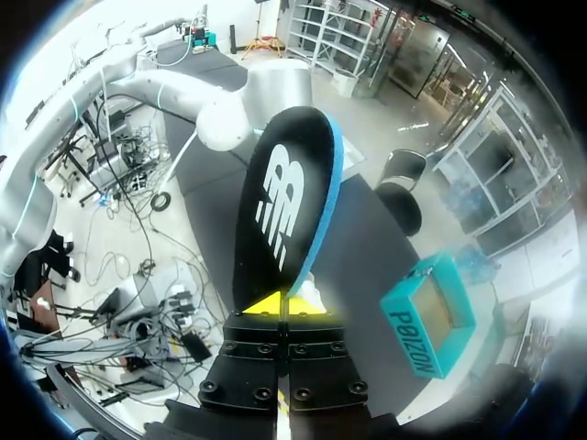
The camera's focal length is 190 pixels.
For the log: distance between point column 145, row 159 and point column 380, row 77? Measure in metres. Round it. Number only.
Answer:
3.8
From this vantage point, how far off is point column 145, row 159? Measure in metres. Round it. Number only.
Answer:
1.5
Please compare point column 146, row 174 and point column 423, row 299 and say which is nearer to the camera.
Answer:
point column 423, row 299
For this image, is point column 136, row 199 less than 0.6m away from the camera?
Answer:
no
How far does the camera sit from point column 380, row 77? Measure in metres. Round it. Number only.
Answer:
2.5
